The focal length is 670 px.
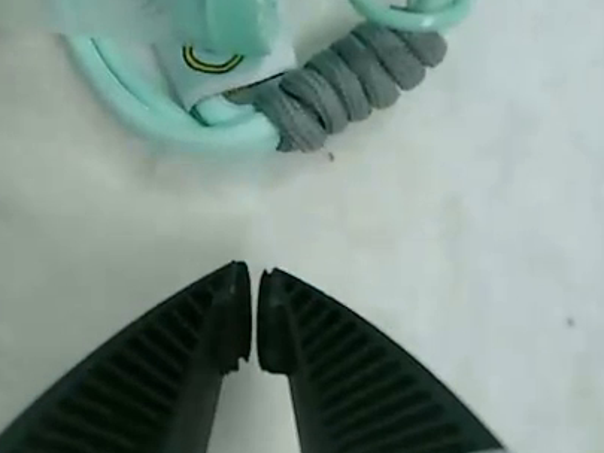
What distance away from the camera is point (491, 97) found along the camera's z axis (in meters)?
0.154

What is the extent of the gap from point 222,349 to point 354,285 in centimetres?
4.4

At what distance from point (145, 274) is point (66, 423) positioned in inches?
2.34

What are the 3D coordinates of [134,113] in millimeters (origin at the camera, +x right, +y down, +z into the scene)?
(-37, -25, 146)

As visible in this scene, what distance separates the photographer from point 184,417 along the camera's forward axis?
0.315 feet

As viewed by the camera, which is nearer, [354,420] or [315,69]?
[354,420]

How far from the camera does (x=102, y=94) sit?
0.147 m

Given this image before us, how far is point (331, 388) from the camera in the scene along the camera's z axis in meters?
0.100

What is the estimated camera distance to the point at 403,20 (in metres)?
0.138

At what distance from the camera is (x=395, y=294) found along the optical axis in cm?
15.2

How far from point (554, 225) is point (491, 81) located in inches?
1.41

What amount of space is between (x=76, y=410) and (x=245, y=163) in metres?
0.072

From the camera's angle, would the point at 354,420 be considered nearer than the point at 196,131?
Yes

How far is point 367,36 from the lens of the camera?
0.144m

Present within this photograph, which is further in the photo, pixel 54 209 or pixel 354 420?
pixel 54 209

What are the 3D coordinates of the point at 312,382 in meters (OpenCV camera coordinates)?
(0.002, 0.023, 0.102)

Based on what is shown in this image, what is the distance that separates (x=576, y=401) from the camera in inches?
5.99

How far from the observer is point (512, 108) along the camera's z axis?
15.4 cm

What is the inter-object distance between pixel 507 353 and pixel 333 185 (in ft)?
0.175

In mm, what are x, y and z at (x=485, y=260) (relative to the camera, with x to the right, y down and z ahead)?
(41, 7, 152)
